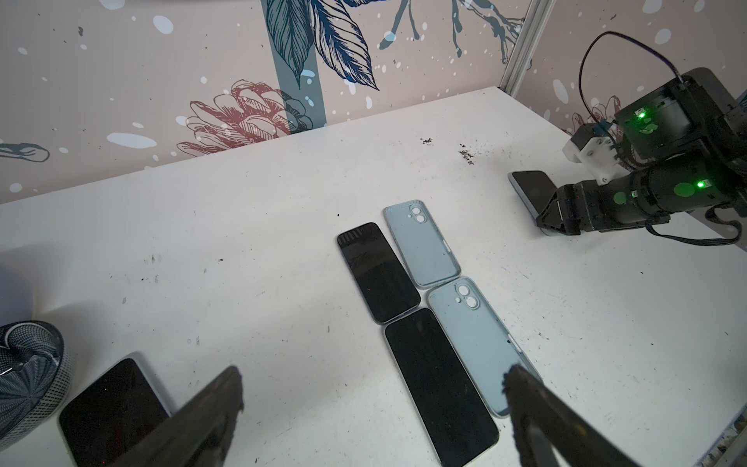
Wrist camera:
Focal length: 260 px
In this image, the light blue phone case at column 432, row 265 sits on the gripper's right.
The approach-axis offset between the TCP and the light blue phone case at column 432, row 265 is 27 centimeters.
